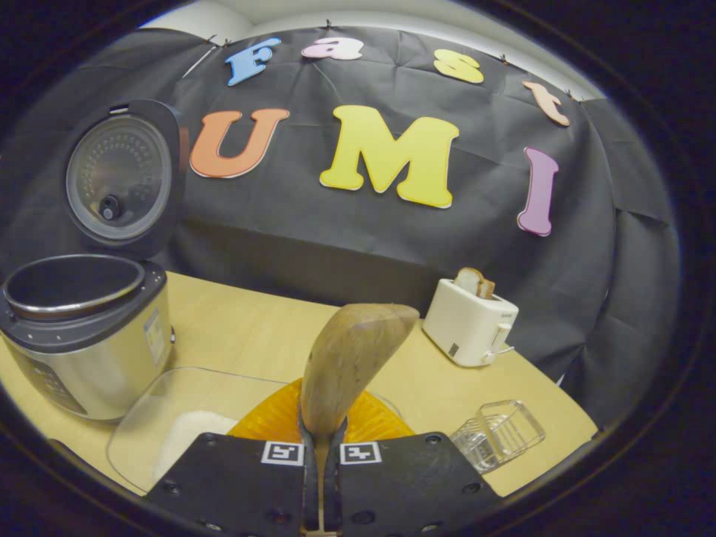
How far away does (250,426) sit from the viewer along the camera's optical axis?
7.6 centimetres

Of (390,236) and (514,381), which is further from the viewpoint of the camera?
(390,236)

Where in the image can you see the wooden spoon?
[353, 354]

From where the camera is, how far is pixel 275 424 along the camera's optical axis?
0.081 meters

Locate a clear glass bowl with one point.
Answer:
[141,425]

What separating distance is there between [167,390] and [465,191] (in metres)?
0.772

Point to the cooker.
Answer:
(80, 335)

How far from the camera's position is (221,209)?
2.107ft

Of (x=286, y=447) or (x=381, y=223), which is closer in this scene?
(x=286, y=447)

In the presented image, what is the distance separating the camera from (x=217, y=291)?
55.6 cm

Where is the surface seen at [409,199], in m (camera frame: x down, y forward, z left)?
(-0.205, 0.614, -0.140)

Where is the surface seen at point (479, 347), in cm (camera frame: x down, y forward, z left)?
(16.2, 41.3, -24.2)

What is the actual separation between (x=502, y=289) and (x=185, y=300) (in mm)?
842

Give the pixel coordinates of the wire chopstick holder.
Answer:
[498,435]

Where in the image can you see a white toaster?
(468,321)

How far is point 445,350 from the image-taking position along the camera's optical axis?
47.4 centimetres

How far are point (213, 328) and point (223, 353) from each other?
3.51 inches

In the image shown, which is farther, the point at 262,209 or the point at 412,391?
the point at 262,209

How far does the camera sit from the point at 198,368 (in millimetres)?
255

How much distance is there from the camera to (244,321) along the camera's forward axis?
43.5 cm

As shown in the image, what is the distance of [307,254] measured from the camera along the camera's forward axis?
2.129 ft

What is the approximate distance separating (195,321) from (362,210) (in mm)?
492
